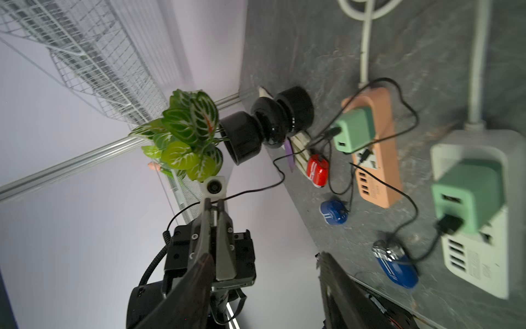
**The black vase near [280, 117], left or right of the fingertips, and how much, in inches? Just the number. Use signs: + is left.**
-1.1

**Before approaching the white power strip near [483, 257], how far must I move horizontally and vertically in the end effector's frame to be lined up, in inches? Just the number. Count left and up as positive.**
(-8.6, -3.0)

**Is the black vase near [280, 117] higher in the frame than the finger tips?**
yes

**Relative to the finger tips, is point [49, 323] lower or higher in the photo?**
lower

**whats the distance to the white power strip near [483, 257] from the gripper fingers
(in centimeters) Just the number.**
24.1

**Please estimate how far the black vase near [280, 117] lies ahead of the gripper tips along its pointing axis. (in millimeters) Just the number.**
279

